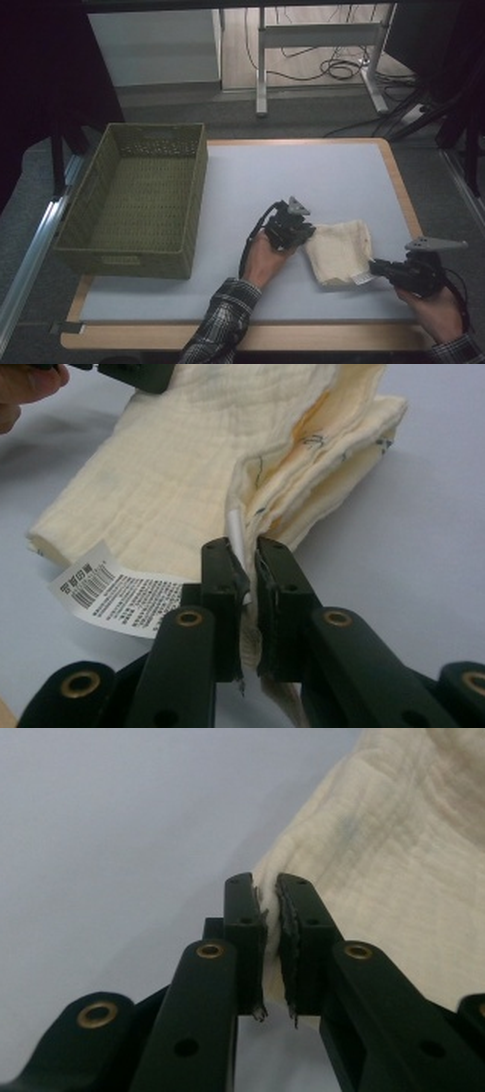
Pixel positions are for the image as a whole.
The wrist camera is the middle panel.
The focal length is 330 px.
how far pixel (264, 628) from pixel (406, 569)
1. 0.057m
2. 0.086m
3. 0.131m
2
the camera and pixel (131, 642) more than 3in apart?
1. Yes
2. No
1
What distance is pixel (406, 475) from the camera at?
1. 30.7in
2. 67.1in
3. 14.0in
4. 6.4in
4
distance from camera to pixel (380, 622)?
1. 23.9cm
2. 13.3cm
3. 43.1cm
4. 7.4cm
2
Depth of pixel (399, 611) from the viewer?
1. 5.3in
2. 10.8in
1
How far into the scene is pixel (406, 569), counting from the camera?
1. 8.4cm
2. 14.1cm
2
